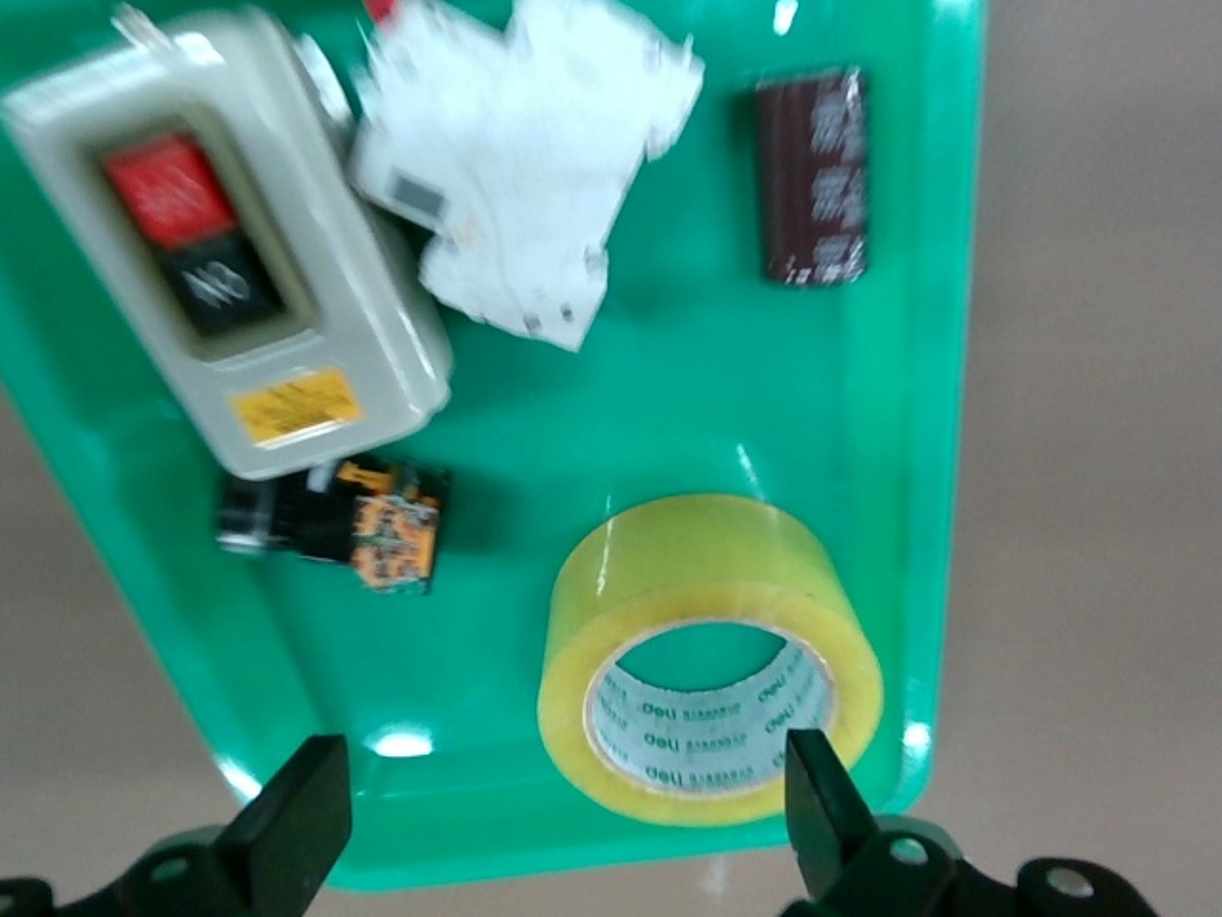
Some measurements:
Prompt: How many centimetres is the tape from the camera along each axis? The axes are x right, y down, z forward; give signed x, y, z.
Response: (1.9, 10.5, 26.9)

